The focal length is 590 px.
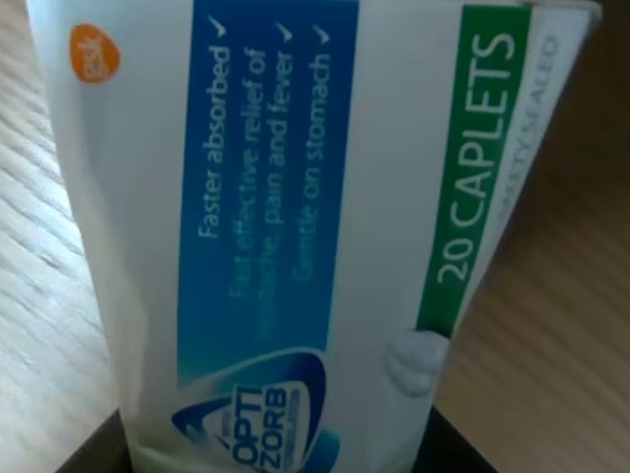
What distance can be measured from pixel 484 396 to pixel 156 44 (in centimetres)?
10.0

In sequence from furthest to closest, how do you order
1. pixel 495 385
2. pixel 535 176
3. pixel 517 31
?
pixel 495 385, pixel 535 176, pixel 517 31

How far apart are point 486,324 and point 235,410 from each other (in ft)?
0.208

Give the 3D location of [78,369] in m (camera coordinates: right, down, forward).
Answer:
(-0.049, 0.028, 0.119)

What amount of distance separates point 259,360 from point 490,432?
0.084 meters

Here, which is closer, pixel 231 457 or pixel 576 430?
pixel 231 457

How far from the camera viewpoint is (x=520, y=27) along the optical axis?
5.0cm

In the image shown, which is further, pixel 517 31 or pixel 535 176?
pixel 535 176

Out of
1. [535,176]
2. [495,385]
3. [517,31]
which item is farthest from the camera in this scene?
[495,385]

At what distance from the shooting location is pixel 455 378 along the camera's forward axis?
0.391 feet

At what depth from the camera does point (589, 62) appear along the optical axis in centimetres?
8.7

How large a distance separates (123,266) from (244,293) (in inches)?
0.48

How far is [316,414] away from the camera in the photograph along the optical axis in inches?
2.51

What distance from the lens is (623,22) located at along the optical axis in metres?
0.084

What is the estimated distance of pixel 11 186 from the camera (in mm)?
97

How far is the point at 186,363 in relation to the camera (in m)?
0.061

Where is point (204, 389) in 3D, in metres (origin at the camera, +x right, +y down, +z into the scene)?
(-0.012, 0.016, 0.062)

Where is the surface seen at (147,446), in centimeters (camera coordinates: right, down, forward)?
(-1.9, 2.4, 6.6)

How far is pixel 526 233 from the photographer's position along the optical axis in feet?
0.334

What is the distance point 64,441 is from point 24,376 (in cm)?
2.0

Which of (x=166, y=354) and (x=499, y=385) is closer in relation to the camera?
(x=166, y=354)

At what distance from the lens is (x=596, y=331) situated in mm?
113

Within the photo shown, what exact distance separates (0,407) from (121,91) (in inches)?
4.14
